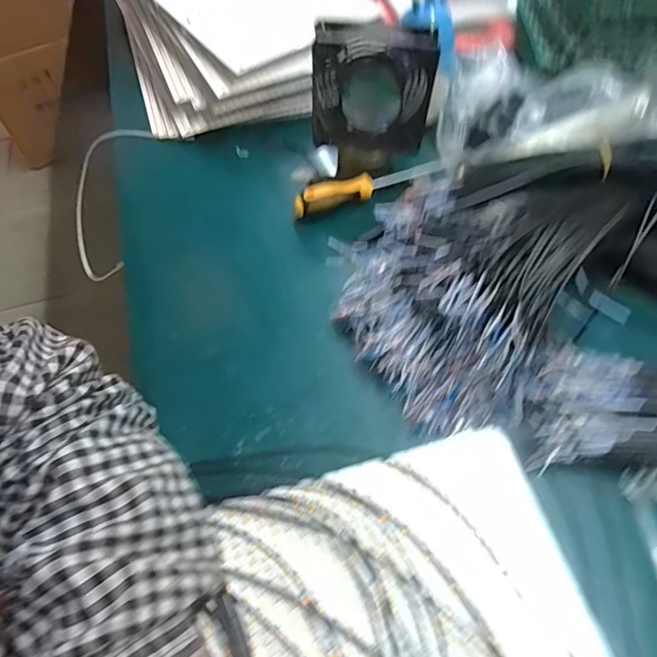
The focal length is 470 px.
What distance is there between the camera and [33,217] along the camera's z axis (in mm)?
1502

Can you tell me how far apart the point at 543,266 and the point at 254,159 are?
35.1 centimetres

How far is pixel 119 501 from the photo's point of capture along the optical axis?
27.1 cm

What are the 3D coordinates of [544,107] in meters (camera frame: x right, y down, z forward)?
(0.251, -0.257, 0.547)

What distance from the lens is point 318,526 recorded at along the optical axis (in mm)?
325

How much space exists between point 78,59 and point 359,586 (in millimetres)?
1647

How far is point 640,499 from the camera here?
357 mm

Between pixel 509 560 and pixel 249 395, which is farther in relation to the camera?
pixel 249 395

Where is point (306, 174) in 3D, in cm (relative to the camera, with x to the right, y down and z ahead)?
(-2.5, -17.9, 54.8)

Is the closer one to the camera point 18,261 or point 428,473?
point 428,473

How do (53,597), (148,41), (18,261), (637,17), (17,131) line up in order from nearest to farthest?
(53,597) < (637,17) < (148,41) < (18,261) < (17,131)

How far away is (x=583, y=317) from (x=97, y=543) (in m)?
0.390

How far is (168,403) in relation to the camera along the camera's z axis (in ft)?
1.315

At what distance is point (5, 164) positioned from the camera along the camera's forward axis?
1.561 meters

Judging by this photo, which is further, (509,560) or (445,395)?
(445,395)

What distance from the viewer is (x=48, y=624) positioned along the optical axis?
0.241 metres

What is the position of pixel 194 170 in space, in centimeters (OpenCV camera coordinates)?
(-15.9, -18.9, 56.3)

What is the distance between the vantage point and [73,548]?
242mm

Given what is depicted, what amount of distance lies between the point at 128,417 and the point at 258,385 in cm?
12.3

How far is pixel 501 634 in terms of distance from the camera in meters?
0.294

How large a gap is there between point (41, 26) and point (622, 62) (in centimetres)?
144.6

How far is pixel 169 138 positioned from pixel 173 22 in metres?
0.145

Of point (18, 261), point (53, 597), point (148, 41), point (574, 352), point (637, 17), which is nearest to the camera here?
point (53, 597)
